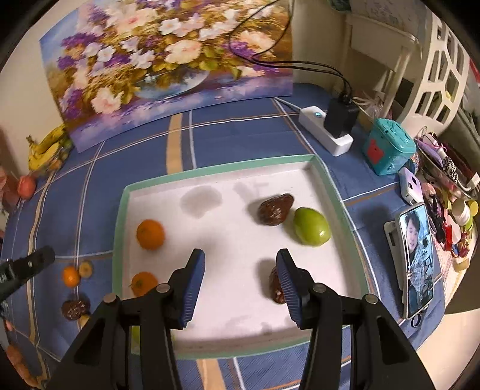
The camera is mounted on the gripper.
After exchanging the positions of the green fruit at <312, 229> and the power strip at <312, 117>, would the camera see the power strip as the nearer of the two?

Yes

If the picture were flipped upside down, would the dark fruit at <274, 210> be below the power strip?

No

